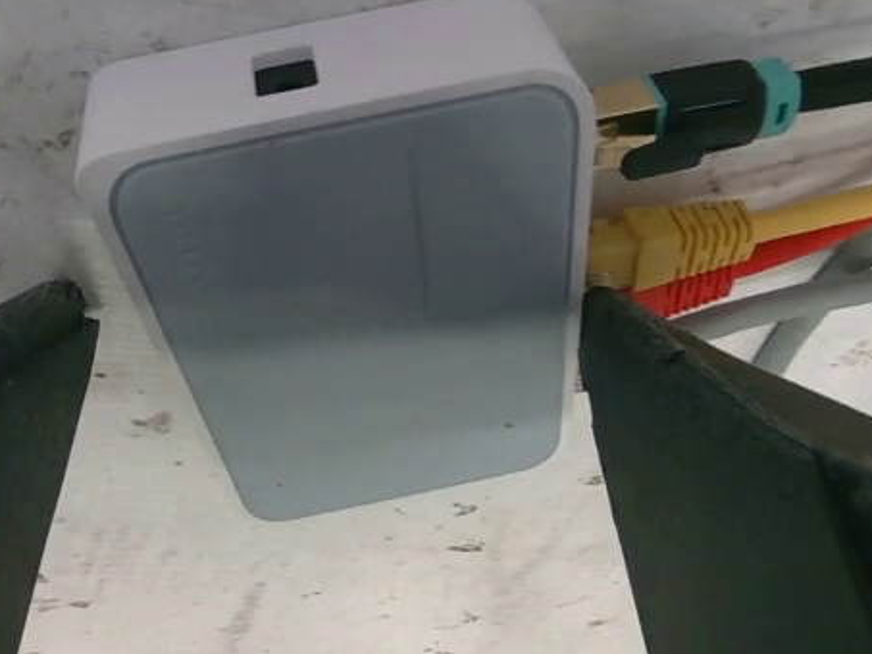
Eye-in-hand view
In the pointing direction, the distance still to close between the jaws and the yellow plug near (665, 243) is 0.7 cm.
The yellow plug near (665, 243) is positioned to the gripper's right.
